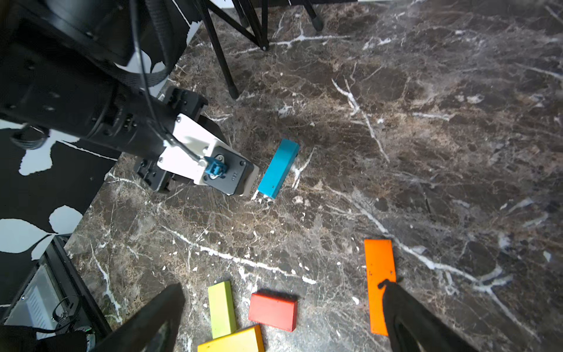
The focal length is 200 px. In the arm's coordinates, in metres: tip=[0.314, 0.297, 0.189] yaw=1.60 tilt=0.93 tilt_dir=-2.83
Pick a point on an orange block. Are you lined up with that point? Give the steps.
Orange block: pixel (379, 275)
Spot straight below the gripper: (330, 281)
Gap right in the image ≈ 0.056 m
Gap up in the image ≈ 0.007 m
Image right, in the arm's axes = (cos(yaw), sin(yaw)) = (cos(1.60), sin(1.60)) = (-0.029, 1.000)
Image up, in the arm's axes = (-sin(yaw), cos(yaw)) = (-1.000, -0.029)
Move = gap right × image right + gap up × image up = 0.056 × (-0.029, 1.000) + 0.007 × (-1.000, -0.029) = (-0.009, 0.056) m
New position = tip + move = (0.314, 0.297) + (-0.009, 0.056) = (0.305, 0.353) m
Length of the move = √((-0.009)² + 0.056²) = 0.057 m
Lined up (within 0.02 m)? 0.057 ≥ 0.02, so no
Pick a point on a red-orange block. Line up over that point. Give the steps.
Red-orange block: pixel (273, 311)
Spot straight below the gripper: (330, 281)
Gap right in the image ≈ -0.072 m
Gap up in the image ≈ -0.032 m
Image right, in the arm's axes = (cos(yaw), sin(yaw)) = (cos(1.60), sin(1.60)) = (-0.029, 1.000)
Image up, in the arm's axes = (-sin(yaw), cos(yaw)) = (-1.000, -0.029)
Move = gap right × image right + gap up × image up = -0.072 × (-0.029, 1.000) + (-0.032) × (-1.000, -0.029) = (0.034, -0.071) m
New position = tip + move = (0.314, 0.297) + (0.034, -0.071) = (0.348, 0.226) m
Length of the move = √(0.034² + (-0.071)²) = 0.079 m
Lined up before the move (within 0.02 m)? 0.079 ≥ 0.02, so no
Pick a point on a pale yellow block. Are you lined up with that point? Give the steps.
Pale yellow block: pixel (222, 307)
Spot straight below the gripper: (330, 281)
Gap right in the image ≈ -0.148 m
Gap up in the image ≈ -0.033 m
Image right, in the arm's axes = (cos(yaw), sin(yaw)) = (cos(1.60), sin(1.60)) = (-0.029, 1.000)
Image up, in the arm's axes = (-sin(yaw), cos(yaw)) = (-1.000, -0.029)
Move = gap right × image right + gap up × image up = -0.148 × (-0.029, 1.000) + (-0.033) × (-1.000, -0.029) = (0.037, -0.147) m
New position = tip + move = (0.314, 0.297) + (0.037, -0.147) = (0.351, 0.150) m
Length of the move = √(0.037² + (-0.147)²) = 0.152 m
Lined up (within 0.02 m)? 0.152 ≥ 0.02, so no
